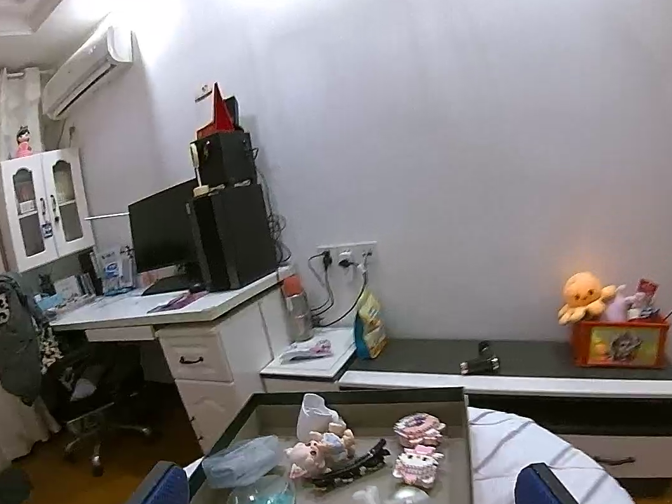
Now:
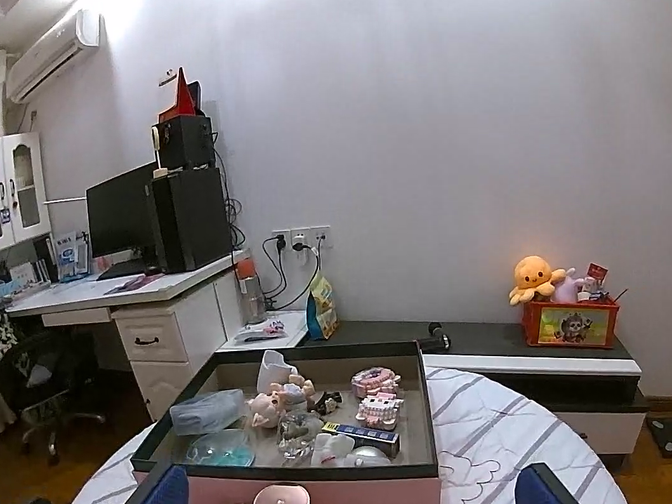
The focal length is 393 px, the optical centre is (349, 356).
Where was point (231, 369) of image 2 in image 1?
[270, 410]
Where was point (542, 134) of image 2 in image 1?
[588, 144]
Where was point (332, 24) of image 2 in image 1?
[367, 34]
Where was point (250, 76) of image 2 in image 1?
[288, 89]
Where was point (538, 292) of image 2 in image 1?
[588, 311]
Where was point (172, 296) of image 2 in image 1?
[215, 317]
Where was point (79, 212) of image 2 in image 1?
[121, 227]
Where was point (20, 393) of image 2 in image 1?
[64, 406]
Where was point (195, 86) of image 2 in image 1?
[232, 101]
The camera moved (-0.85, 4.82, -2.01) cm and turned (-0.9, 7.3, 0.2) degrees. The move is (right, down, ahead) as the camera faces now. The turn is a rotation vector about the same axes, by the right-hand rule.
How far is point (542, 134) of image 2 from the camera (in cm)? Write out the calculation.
In image 1: (588, 144)
Lens distortion: too large to triangulate
Depth ≈ 109.4 cm
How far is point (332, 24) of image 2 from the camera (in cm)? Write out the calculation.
In image 1: (367, 34)
Lens distortion: too large to triangulate
Depth ≈ 108.3 cm
